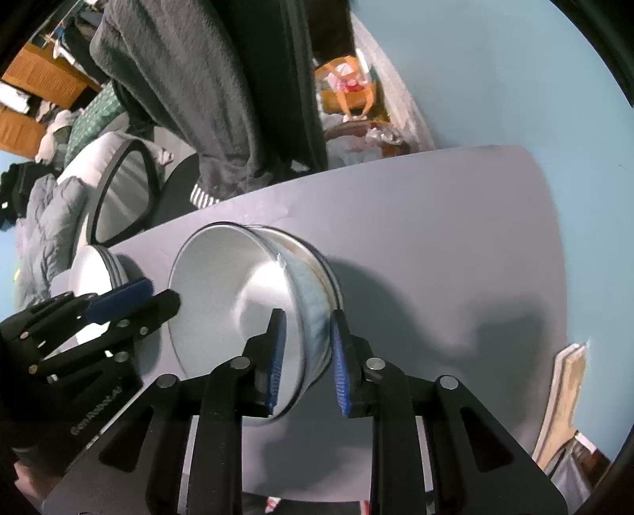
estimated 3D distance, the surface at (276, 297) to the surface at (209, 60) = 26.5 centimetres.
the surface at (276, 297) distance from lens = 17.3 centimetres.
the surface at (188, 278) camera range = 15.9 centimetres.
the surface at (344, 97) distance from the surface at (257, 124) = 47.4 centimetres.
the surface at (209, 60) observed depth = 19.2 centimetres.
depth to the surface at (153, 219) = 51.6 centimetres.
